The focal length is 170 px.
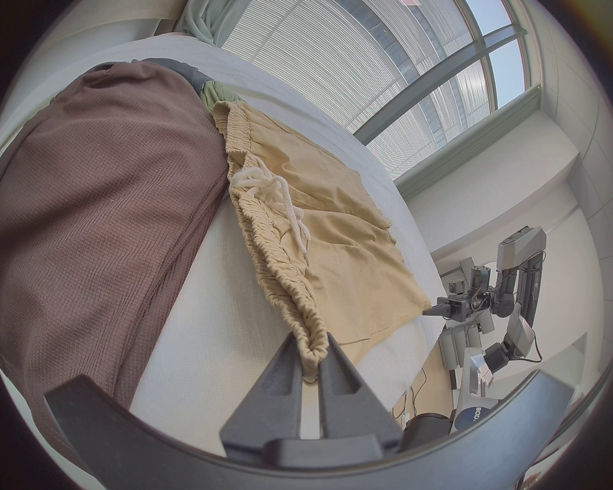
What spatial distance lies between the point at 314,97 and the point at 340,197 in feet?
4.226

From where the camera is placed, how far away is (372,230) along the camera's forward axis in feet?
1.105

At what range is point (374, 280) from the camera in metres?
0.279

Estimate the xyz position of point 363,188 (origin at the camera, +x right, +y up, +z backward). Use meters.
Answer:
(0.178, 0.174, -0.479)

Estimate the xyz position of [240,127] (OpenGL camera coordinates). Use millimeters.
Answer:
(-75, 135, -157)

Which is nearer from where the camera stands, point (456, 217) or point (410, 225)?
point (410, 225)

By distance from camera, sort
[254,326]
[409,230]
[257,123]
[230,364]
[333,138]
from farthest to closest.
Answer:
1. [409,230]
2. [333,138]
3. [257,123]
4. [254,326]
5. [230,364]

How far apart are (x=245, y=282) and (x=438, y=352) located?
2.656 metres

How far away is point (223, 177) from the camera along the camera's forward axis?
15.0 centimetres

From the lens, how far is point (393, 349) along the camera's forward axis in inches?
9.78

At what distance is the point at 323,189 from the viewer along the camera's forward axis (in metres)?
0.235

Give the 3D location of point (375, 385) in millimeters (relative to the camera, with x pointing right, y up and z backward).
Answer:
(102, -205, -185)

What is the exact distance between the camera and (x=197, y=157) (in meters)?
0.129

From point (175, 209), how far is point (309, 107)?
85.3 centimetres

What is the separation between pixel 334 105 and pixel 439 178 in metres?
1.547

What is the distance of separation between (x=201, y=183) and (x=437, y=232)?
7.457 ft

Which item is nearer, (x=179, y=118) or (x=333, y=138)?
(x=179, y=118)

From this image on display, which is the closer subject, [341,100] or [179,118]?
[179,118]

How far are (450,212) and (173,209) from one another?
234.1 cm

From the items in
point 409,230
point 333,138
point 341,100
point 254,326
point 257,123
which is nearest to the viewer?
point 254,326

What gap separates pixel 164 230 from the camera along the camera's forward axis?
0.326 feet

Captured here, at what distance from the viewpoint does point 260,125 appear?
0.180 metres

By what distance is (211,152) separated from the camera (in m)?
0.142
